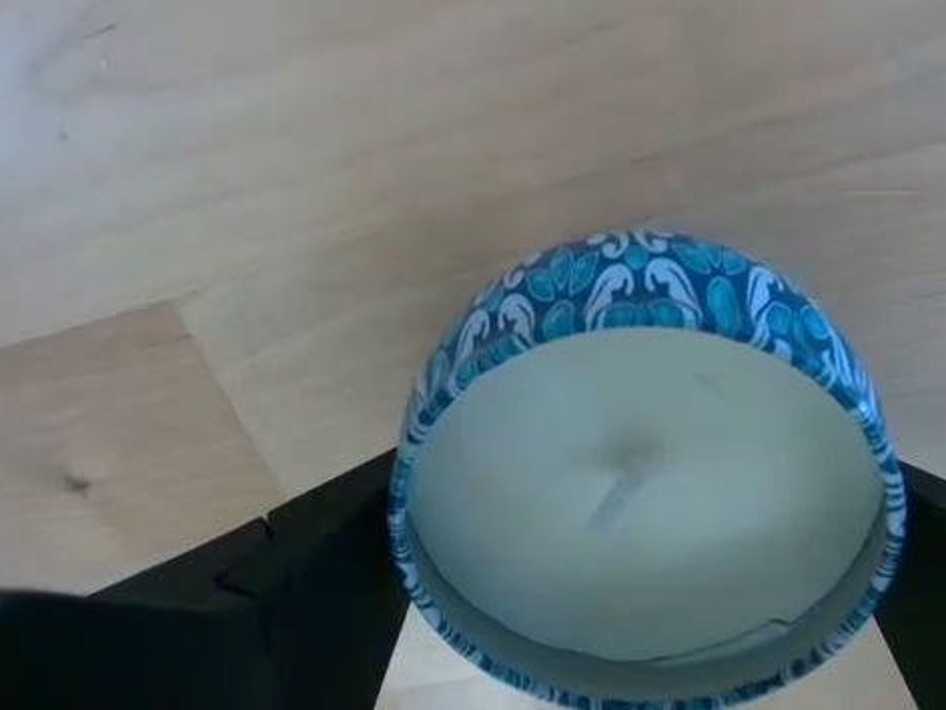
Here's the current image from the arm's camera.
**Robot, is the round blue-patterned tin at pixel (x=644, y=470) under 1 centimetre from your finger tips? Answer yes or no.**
no

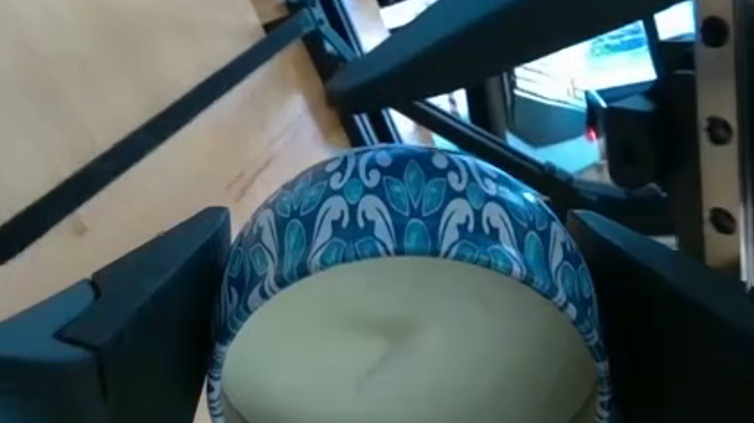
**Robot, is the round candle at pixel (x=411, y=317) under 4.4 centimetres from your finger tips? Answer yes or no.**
yes

